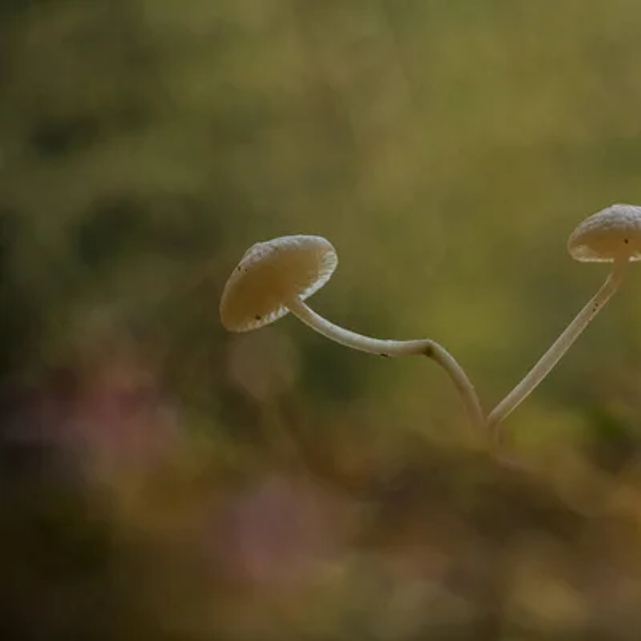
[request] Okay, the mushroom at x=294, y=284 versus point x=555, y=79: which one's closer to the camera?
[reply] The mushroom at x=294, y=284
[request] Distance of the mushroom at x=294, y=284 relative to the curved mushroom stem at x=395, y=351?
[reply] 0.014 m
[request] Estimate how far point x=598, y=145 lies from the second mushroom cap at x=624, y=236 in the physical scene.
[reply] 0.032 m
[request] The curved mushroom stem at x=395, y=351 — depth?
[reply] 0.148 m
[request] Checking: how far is the second mushroom cap at x=624, y=236 from my camera right now?
[reply] 0.136 m
[request] How far away does point x=369, y=508 sit from the point where this was shot?
[reply] 0.149 m
[request] How far off is point x=598, y=145 from whoever took this picture?
[reply] 0.167 m
